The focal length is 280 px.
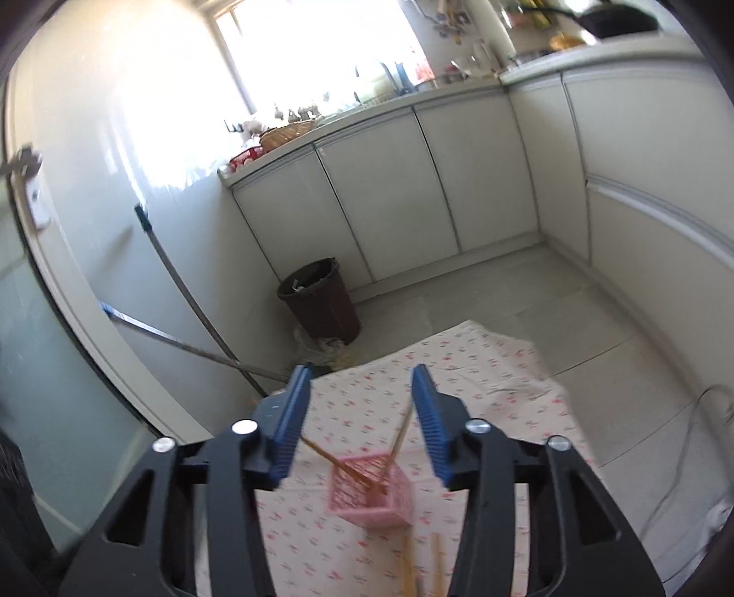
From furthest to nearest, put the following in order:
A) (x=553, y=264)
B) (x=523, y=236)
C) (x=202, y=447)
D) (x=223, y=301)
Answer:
(x=523, y=236) → (x=553, y=264) → (x=223, y=301) → (x=202, y=447)

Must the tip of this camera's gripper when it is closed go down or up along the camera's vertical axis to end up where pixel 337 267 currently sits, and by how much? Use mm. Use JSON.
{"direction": "up", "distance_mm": 169}

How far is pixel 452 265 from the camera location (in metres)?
1.19

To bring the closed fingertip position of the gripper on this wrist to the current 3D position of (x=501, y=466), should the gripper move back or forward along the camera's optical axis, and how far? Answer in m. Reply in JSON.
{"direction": "back", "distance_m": 0.070}

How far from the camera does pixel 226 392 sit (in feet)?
2.37

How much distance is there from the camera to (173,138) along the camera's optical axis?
2.348 ft

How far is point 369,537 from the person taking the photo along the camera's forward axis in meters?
0.27

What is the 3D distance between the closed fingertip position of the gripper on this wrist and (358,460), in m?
0.22

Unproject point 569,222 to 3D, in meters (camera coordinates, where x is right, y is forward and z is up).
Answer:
(0.747, 0.783, 0.293)

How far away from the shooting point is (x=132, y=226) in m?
0.53

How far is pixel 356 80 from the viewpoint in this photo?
108.0 cm

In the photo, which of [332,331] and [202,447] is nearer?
[202,447]

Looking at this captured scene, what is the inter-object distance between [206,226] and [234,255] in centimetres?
16.3

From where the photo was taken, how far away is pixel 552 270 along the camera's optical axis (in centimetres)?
94.5

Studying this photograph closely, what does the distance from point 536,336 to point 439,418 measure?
832 mm

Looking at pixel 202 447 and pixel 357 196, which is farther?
pixel 357 196

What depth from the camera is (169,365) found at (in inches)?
22.06

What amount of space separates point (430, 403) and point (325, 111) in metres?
1.69

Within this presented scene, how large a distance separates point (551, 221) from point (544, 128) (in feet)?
1.30

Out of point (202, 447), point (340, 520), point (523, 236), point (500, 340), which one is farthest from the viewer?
point (523, 236)

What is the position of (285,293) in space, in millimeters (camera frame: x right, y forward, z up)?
(-293, 1057, 40)

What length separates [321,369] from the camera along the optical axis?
896 millimetres

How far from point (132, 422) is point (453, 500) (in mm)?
518

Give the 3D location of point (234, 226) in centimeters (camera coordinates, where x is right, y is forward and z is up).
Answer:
(-50.5, 100.8, 30.4)

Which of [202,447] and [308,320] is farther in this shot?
[308,320]

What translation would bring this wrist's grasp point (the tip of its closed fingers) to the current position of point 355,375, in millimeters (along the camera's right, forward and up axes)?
(-14, 415, -104)

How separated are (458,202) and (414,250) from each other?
0.898ft
